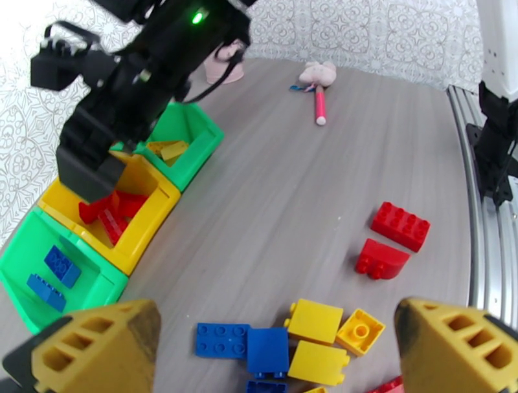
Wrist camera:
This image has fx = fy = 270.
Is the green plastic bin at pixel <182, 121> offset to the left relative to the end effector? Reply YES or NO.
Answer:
YES
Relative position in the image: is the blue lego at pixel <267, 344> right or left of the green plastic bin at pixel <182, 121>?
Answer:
right
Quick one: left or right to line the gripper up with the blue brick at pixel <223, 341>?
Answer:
left
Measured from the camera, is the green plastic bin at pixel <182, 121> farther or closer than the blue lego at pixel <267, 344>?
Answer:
farther
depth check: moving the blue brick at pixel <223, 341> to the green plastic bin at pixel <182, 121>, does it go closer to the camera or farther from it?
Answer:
farther
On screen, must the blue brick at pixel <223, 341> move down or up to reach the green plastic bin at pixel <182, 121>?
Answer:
up
